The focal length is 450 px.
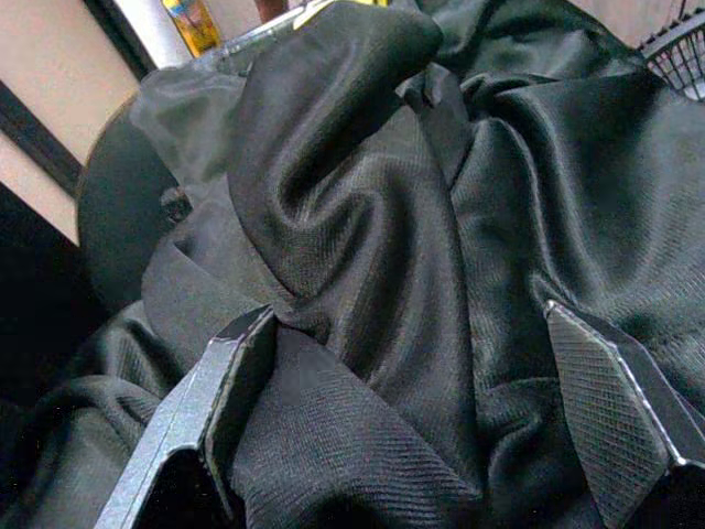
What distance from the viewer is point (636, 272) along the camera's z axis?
10.5 cm

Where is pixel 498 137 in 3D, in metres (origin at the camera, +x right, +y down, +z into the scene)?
(0.042, -0.037, 0.133)

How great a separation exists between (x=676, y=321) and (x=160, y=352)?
12.4 centimetres

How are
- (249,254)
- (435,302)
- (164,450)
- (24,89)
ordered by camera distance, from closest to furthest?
(164,450)
(435,302)
(249,254)
(24,89)

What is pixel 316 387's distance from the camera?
0.086m

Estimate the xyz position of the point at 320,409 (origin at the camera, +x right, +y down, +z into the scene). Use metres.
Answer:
(-0.007, 0.026, 0.081)

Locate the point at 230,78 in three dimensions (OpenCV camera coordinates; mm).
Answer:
(-64, -93, 225)

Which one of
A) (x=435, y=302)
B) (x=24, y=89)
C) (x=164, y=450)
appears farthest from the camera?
(x=24, y=89)

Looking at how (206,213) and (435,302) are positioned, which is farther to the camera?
(206,213)

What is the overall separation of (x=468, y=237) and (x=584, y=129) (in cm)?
5.6

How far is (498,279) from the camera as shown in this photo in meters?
0.105

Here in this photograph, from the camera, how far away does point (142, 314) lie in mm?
130

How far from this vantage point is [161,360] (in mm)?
119

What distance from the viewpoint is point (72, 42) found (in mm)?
721

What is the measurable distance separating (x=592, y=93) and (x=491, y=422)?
0.109 meters

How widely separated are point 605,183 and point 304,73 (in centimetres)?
8.7

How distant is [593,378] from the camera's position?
8.5 centimetres

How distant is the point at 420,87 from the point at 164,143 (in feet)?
0.478

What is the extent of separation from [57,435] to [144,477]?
59mm

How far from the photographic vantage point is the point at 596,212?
117 millimetres

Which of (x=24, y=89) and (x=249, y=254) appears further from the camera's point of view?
(x=24, y=89)

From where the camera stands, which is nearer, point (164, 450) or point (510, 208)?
point (164, 450)

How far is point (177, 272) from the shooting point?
0.428 ft
